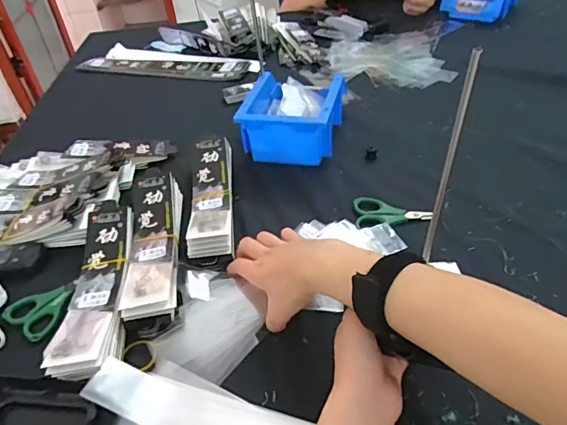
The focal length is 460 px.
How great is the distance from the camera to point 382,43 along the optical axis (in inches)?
35.83

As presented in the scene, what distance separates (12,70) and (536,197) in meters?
2.25

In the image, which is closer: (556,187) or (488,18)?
(556,187)

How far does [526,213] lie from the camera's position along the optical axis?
1.727ft

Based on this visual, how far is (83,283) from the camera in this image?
1.546ft

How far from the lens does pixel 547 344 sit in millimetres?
227

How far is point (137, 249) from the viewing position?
509 millimetres

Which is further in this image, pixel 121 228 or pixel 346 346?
pixel 121 228

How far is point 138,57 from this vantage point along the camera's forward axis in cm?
95.1

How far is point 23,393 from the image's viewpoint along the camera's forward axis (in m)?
0.40

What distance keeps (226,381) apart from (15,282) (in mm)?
275

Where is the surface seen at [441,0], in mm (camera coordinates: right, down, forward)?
(347, -467, 1002)

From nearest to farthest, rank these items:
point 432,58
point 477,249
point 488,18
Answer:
1. point 477,249
2. point 432,58
3. point 488,18

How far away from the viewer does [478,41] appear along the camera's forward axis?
3.005 feet

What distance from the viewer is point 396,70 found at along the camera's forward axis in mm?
845

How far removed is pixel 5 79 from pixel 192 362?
2.15 meters

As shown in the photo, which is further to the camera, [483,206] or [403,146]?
[403,146]

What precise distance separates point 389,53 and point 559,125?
1.180 feet

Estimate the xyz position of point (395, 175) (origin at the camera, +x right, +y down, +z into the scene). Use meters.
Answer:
(0.149, -0.050, 0.608)

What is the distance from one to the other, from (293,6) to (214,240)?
83.7 centimetres

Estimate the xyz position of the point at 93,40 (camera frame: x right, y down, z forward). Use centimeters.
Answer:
(-46.5, -42.0, 111.5)

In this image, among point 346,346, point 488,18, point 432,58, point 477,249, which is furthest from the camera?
point 488,18

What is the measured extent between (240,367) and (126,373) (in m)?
0.10
